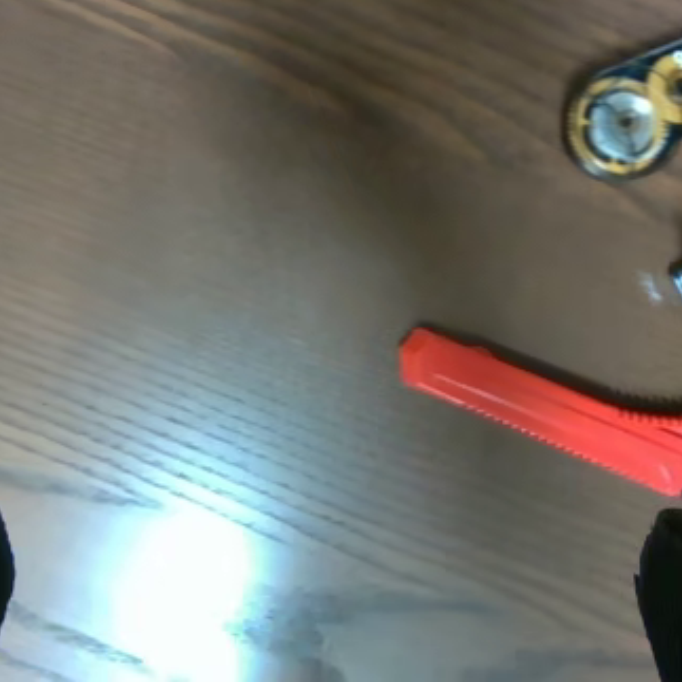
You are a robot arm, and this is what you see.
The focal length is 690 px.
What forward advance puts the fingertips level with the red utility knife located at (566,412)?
16.3 centimeters
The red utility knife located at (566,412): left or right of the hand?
right
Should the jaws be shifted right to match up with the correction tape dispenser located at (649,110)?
yes
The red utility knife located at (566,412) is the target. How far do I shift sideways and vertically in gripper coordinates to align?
right: 10.3 centimeters, then down: 9.3 centimeters
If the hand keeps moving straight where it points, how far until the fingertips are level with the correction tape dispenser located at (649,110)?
21.5 centimeters
